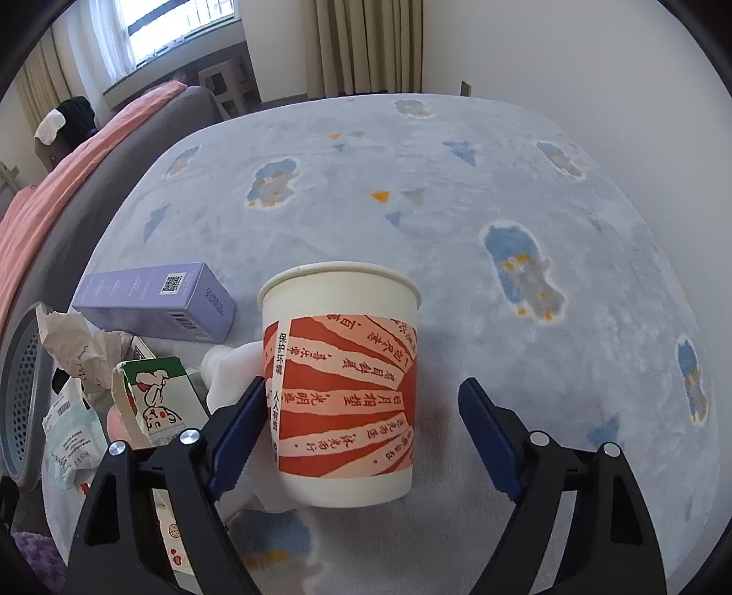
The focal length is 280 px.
Please say whether the paper cup appears left or right of the purple box near (181, 302) in the photo.
Right
Is the paper cup wider than a width of 11 centimetres? True or false?
False
